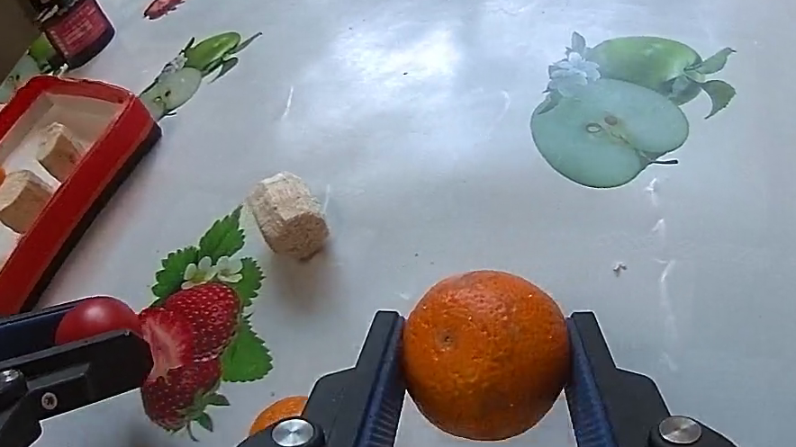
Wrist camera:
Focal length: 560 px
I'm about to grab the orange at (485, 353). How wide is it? Approximately 34 millimetres
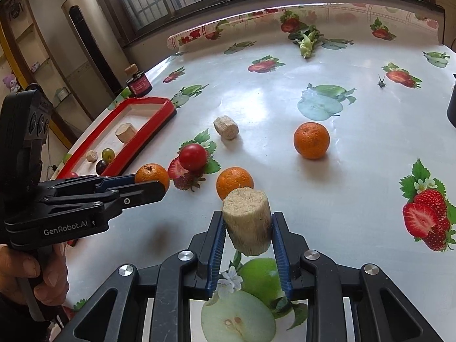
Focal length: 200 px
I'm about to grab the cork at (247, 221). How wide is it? Approximately 26 millimetres
